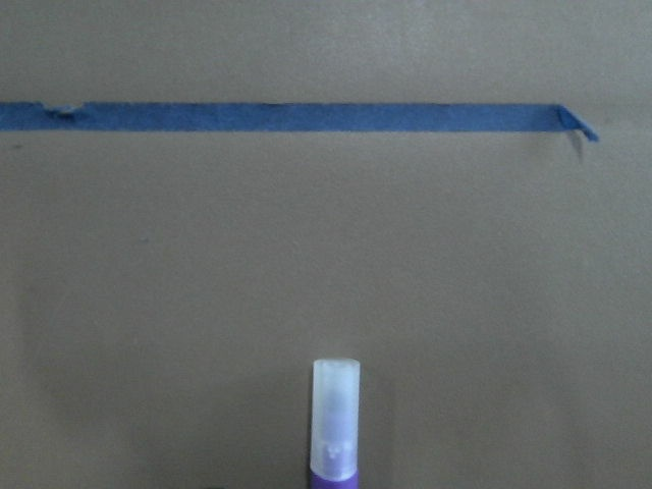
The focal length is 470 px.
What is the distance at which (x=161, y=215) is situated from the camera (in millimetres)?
165

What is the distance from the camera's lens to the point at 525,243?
0.169m

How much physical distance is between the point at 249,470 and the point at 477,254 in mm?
111

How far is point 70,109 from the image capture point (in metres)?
0.164

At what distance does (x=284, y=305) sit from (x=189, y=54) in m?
0.095

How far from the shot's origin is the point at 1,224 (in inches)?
6.42

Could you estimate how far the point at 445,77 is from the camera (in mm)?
169

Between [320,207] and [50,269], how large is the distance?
0.096 metres

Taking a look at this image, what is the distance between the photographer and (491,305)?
168mm

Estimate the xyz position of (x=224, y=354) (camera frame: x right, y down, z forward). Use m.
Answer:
(-0.036, 0.039, 0.165)

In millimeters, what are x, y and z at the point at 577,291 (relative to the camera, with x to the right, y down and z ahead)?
(90, 18, 169)

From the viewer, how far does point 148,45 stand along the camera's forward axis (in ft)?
0.544

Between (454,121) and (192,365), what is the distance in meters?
0.127

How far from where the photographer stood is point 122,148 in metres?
0.165

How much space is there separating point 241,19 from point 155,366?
0.412 ft

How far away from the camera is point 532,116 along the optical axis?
17.0cm

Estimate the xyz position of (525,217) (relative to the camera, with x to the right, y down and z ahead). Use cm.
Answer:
(7.1, -0.9, 16.9)

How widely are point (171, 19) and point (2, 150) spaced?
75 millimetres
